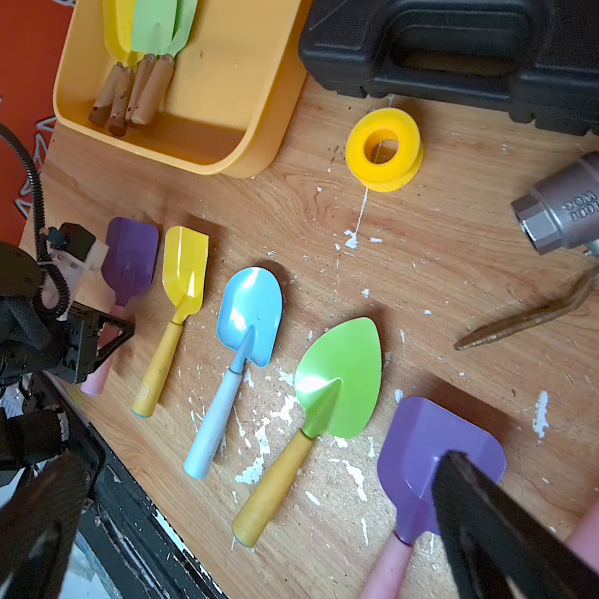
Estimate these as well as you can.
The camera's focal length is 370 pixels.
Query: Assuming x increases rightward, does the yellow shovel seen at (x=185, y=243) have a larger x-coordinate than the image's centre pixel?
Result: No
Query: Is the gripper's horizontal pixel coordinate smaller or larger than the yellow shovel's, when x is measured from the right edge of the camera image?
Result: Smaller
